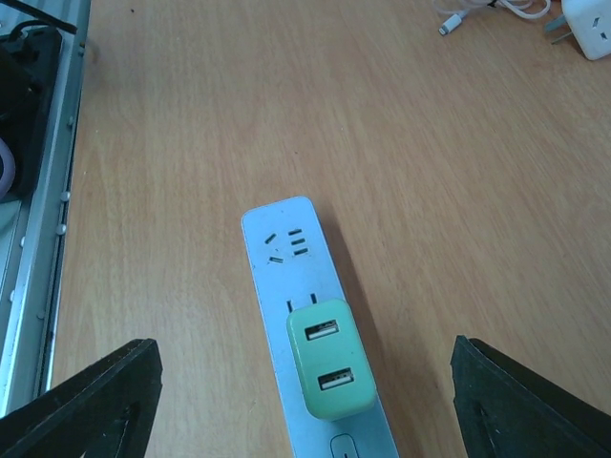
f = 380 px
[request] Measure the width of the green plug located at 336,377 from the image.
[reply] Something like 2.5 cm.
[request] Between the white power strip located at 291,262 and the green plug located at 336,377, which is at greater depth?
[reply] The white power strip is more distant.
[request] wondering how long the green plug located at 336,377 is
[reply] It comes to about 4.0 cm.
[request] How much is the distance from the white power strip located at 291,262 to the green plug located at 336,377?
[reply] I get 8.0 cm.
